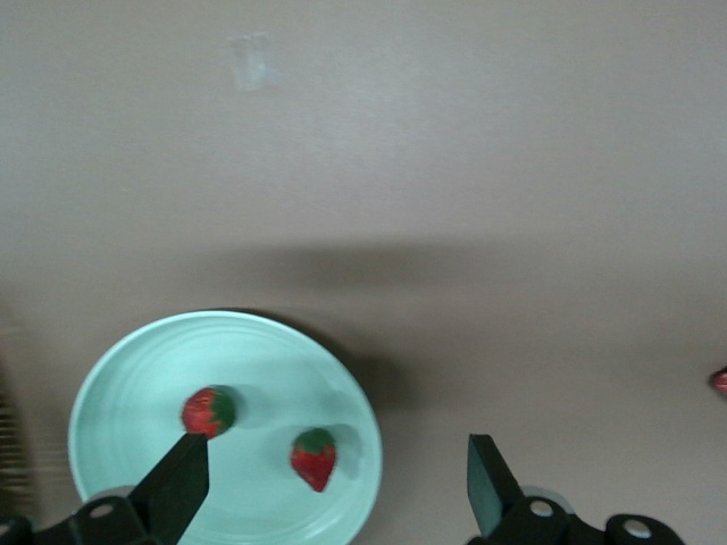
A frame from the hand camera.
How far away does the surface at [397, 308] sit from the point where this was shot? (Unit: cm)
Somewhere near 28.6 centimeters.
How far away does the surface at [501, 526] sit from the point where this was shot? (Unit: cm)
Somewhere near 9.8 centimeters.
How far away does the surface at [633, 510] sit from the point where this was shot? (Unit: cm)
Somewhere near 31.6 centimeters.
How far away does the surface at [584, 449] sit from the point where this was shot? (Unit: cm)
Somewhere near 30.6 centimeters.
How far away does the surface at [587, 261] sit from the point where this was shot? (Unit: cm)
Somewhere near 28.0 centimeters.
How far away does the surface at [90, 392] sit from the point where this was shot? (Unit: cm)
Somewhere near 27.3 centimeters.
